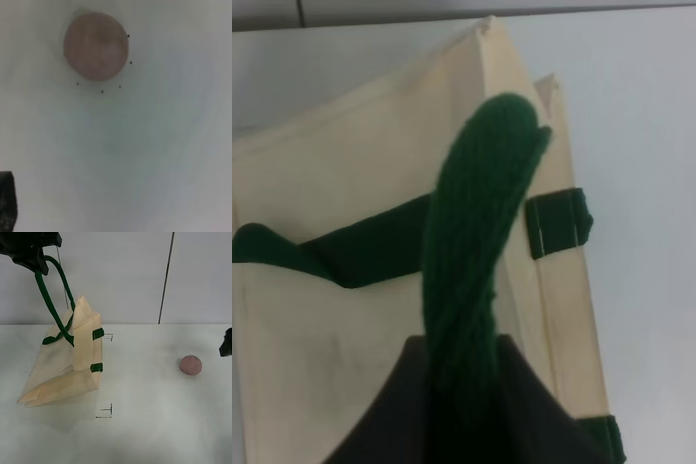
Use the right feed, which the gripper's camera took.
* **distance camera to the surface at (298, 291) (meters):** 0.420
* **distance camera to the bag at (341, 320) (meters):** 0.419
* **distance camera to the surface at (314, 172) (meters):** 0.426
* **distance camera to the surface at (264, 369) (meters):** 0.415
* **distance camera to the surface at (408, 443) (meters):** 0.081
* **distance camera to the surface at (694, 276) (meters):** 0.481
